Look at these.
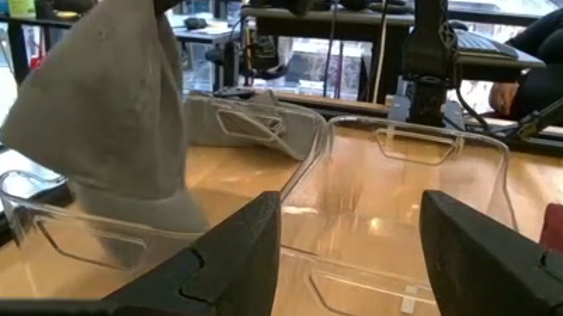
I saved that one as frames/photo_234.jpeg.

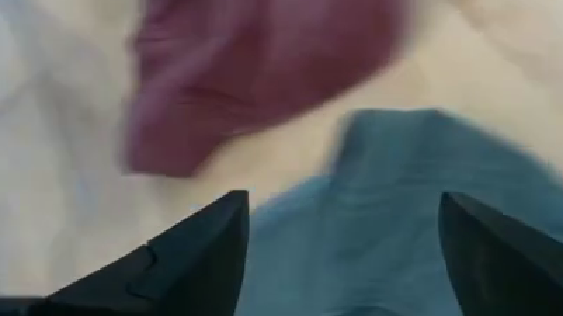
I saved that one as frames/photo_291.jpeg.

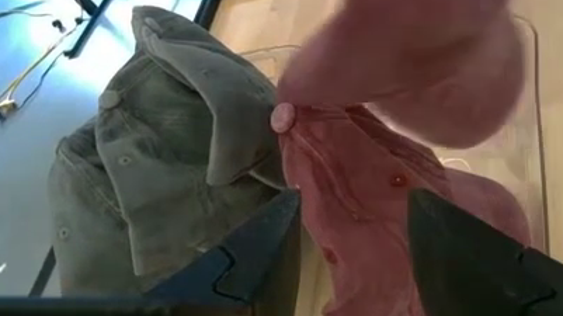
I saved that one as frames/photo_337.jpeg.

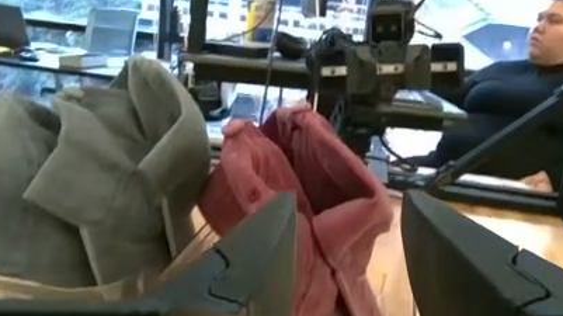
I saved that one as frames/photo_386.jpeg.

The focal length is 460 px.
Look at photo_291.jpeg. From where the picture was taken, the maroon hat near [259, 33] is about 242 mm away.
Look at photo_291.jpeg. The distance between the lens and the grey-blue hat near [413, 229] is 224 mm.
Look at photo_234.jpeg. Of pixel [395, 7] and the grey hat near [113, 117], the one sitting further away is pixel [395, 7].
